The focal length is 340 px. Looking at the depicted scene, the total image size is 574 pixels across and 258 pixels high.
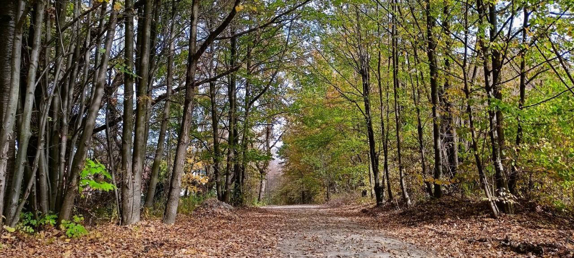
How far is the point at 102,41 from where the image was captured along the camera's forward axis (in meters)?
8.62

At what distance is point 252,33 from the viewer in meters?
13.4

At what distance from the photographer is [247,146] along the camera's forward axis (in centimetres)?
1554

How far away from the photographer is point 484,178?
8.12 metres

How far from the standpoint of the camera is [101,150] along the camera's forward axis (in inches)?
427

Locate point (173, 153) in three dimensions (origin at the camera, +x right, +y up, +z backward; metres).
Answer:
(-4.92, -1.08, -14.77)

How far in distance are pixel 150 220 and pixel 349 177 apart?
1926 centimetres

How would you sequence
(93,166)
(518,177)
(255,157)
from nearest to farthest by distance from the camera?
(93,166) → (518,177) → (255,157)

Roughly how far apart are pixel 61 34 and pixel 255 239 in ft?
18.0

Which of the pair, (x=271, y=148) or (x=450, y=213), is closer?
(x=450, y=213)

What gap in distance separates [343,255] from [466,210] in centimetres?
535

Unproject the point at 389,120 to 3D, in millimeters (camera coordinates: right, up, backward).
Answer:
(4523, 384, -14938)

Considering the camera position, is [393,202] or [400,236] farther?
[393,202]

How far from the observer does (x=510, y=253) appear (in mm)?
5484

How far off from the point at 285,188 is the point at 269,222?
2754 centimetres

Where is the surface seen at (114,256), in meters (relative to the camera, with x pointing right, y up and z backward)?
(-2.51, -1.85, -4.94)

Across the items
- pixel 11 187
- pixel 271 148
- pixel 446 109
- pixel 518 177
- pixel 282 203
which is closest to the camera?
pixel 11 187

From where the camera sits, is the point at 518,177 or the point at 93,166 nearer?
the point at 93,166

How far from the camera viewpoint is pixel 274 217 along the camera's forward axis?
12.6 metres

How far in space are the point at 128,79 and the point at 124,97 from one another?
48 centimetres

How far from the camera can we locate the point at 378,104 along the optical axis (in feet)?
51.2

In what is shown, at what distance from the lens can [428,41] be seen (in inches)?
352

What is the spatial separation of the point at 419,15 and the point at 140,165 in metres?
8.99
